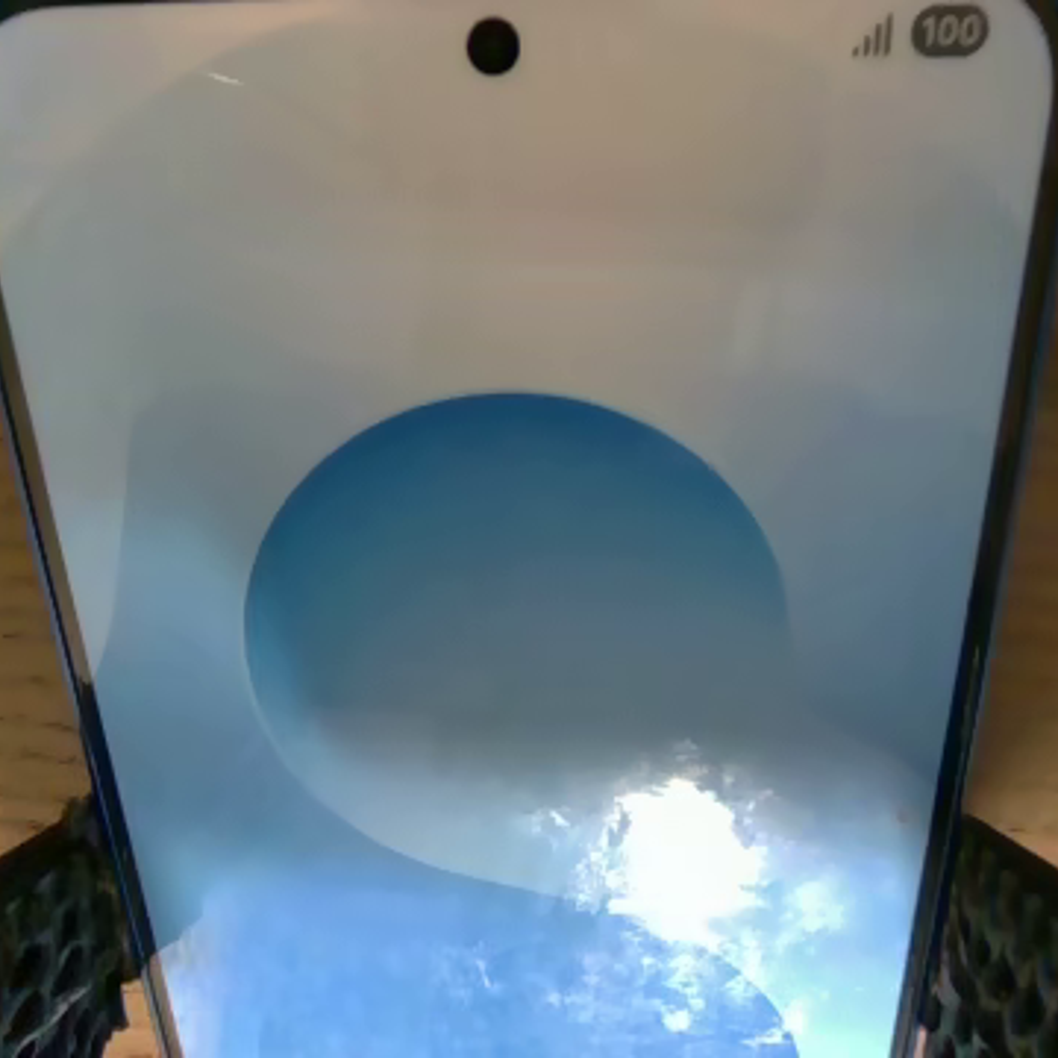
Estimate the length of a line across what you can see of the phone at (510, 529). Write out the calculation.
Actual size ~ 7.4 cm
Opposite edges: (33, 529), (1006, 529)
Size in the image = 1006 - 33 = 973 px
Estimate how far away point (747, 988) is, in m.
0.090
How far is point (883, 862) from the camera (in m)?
0.084
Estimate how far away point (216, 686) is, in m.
0.078
